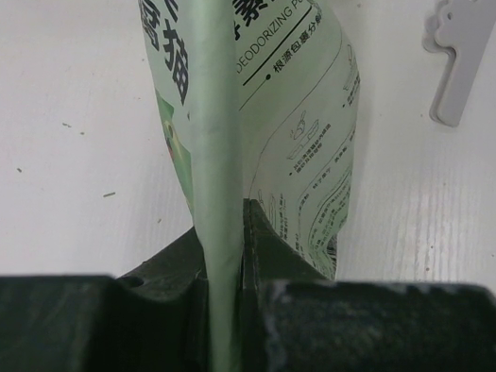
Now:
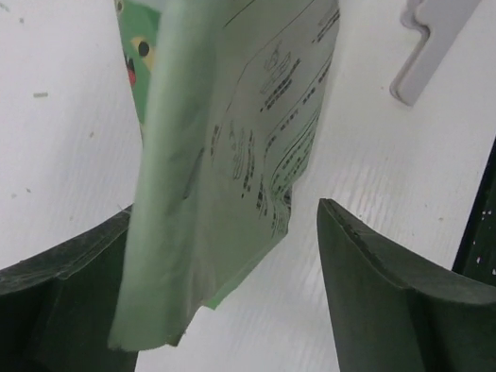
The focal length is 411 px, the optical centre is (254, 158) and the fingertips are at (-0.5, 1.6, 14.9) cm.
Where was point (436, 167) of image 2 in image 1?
out of view
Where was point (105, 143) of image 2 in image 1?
[172, 227]
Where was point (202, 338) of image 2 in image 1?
out of view
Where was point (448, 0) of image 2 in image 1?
[466, 18]
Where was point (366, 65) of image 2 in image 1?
[399, 98]
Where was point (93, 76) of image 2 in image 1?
[150, 168]
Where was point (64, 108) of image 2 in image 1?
[131, 202]
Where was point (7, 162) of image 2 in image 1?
[92, 261]
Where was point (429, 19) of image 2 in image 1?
[451, 40]
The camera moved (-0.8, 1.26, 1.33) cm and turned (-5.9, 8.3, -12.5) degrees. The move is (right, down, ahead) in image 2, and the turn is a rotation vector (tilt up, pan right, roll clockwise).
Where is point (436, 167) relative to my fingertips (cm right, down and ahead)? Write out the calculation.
Same point in image 1: out of view, so can't triangulate
Estimated depth ≈ 31.7 cm
Right of the camera ≈ 14.2 cm
Down from the camera ≈ 0.7 cm
From the fingertips = (right, down, depth) - fingertips = (14.2, 0.7, 31.7) - (-0.5, 1.6, 14.9) = (14.7, -0.9, 16.8) cm
Is that point where the fingertips would close? no
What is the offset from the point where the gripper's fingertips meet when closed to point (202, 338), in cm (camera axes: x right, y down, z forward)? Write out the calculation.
Same point in image 1: out of view, so can't triangulate
Estimated depth ≈ 31.1 cm
Right of the camera = (x - centre x) * depth / focal length = (202 - 254) * 31.1 / 411 = -3.9 cm
Down from the camera = (y - centre y) * depth / focal length = (338 - 158) * 31.1 / 411 = 13.6 cm
From the fingertips = (right, down, depth) - fingertips = (-3.9, 13.6, 31.1) - (-0.5, 1.6, 14.9) = (-3.4, 12.0, 16.2) cm
Is that point where the fingertips would close? no
